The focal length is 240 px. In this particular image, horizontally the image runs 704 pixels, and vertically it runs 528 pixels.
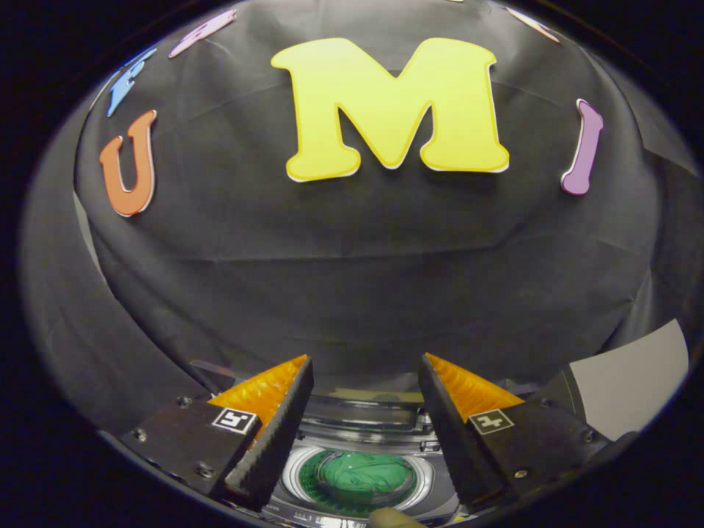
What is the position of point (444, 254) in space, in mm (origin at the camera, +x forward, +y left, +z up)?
(425, -174, 20)

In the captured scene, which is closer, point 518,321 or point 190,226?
point 190,226

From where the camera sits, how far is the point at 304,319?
557 millimetres

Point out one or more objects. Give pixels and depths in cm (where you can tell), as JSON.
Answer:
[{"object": "black cloth wall", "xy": [365, 279], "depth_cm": 47.0}, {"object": "raised lid", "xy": [371, 402]}, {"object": "washing machine", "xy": [365, 433]}, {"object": "pale grey panel", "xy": [632, 378]}, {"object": "green garment", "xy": [360, 475]}]

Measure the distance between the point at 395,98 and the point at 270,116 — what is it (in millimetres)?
198

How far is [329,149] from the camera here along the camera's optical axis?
32.2cm

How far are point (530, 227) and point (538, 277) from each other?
0.563ft

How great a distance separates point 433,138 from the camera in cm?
29.5

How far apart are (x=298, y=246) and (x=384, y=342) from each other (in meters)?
0.366

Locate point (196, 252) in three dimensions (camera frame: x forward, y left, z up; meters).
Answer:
(0.460, 0.362, 0.031)

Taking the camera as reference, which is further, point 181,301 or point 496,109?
point 181,301

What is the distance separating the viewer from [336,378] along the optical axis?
0.746m

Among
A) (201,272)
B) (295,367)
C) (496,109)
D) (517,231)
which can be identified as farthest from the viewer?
(201,272)

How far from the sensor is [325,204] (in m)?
0.382

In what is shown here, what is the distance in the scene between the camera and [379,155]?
321 mm

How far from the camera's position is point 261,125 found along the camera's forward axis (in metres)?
0.302

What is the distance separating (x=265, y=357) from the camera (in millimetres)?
705

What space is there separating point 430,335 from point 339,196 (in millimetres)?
452
